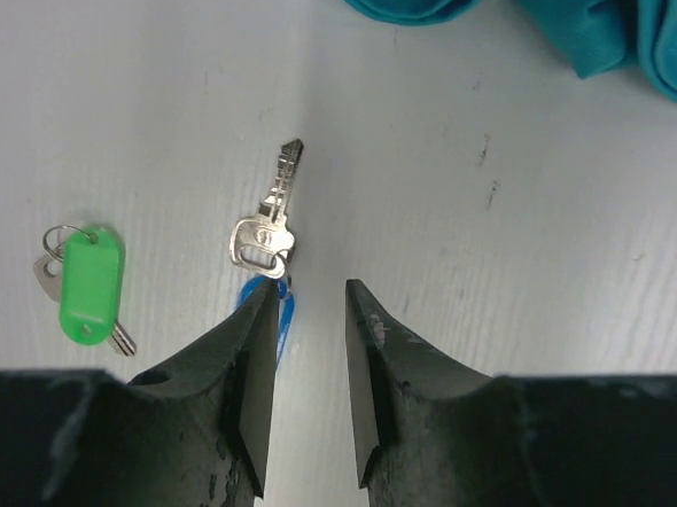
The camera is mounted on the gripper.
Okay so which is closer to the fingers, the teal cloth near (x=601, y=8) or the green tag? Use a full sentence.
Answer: Of the teal cloth near (x=601, y=8) and the green tag, the one with less distance to the fingertips is the green tag.
